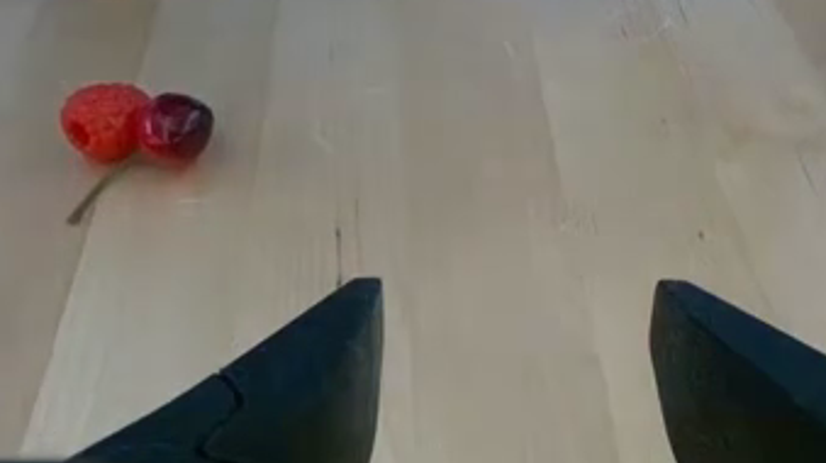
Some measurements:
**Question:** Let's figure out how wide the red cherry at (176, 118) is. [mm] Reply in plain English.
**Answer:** In reality, the red cherry at (176, 118) is 22mm wide.

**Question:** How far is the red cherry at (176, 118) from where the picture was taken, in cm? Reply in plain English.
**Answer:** The red cherry at (176, 118) lies at roughly 23.6cm from the camera.

